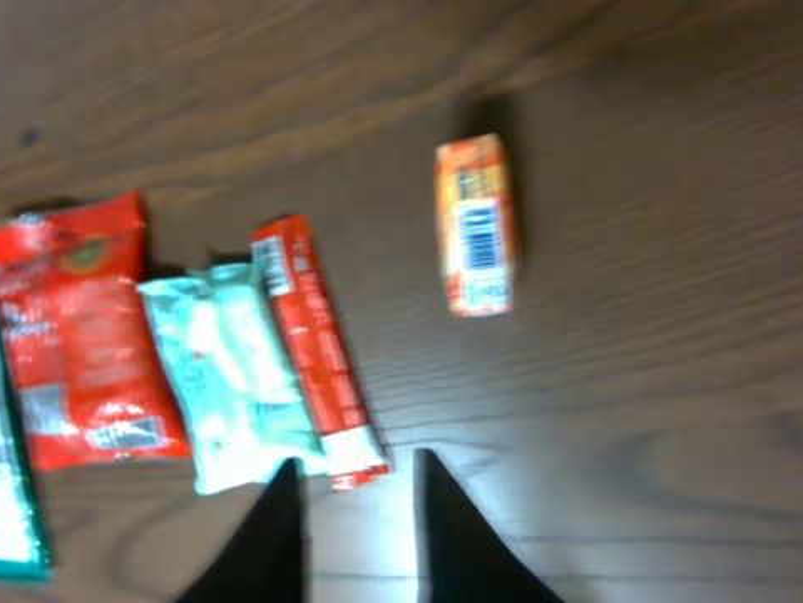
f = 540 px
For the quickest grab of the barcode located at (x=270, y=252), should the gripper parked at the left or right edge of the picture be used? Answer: left
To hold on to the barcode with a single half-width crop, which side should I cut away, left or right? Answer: right
